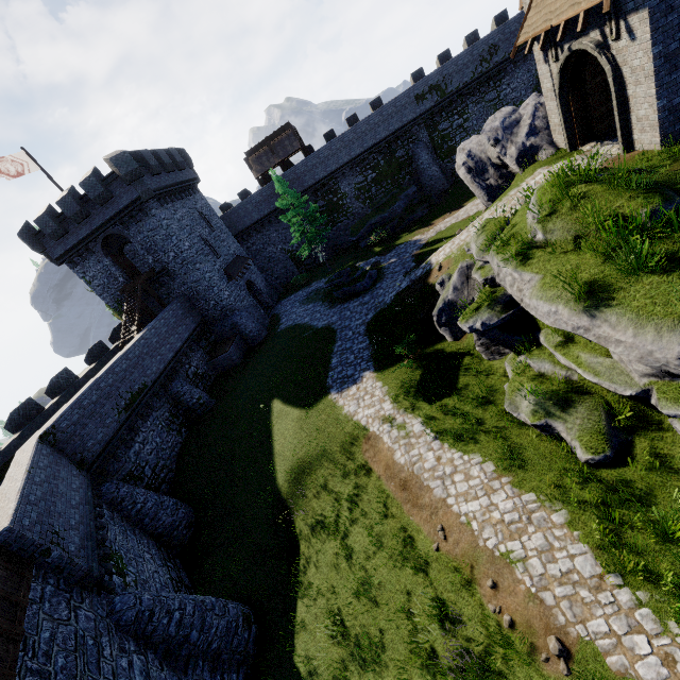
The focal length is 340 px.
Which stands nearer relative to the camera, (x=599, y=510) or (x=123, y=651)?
(x=599, y=510)

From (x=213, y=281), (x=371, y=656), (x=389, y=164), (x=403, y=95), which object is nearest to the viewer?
(x=371, y=656)

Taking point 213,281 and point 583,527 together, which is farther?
point 213,281

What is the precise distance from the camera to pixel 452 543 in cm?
961

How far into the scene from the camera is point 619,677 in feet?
20.0

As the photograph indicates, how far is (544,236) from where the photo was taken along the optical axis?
9.30 metres

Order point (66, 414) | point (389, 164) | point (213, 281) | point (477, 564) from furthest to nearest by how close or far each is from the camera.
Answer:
1. point (389, 164)
2. point (213, 281)
3. point (66, 414)
4. point (477, 564)

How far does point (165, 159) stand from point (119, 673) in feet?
105

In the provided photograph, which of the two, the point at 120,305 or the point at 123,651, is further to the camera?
the point at 120,305

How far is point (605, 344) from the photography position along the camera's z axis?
730 centimetres

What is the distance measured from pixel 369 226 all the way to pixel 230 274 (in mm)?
14709

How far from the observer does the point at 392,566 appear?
10.6 metres

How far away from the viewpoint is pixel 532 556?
8062mm

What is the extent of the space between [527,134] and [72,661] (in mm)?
24947

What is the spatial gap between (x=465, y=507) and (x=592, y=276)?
6900 mm

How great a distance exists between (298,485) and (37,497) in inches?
363

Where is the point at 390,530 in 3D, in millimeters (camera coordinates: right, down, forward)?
(1706, 6446, 11492)

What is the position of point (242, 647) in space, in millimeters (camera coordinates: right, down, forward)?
(-3328, 10531, 11641)

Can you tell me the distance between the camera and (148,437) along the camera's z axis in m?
20.7

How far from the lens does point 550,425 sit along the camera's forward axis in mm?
9766

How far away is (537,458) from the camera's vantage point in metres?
9.70

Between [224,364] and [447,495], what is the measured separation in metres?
22.8

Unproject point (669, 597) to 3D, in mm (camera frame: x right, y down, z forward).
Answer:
(6246, 4878, 6438)
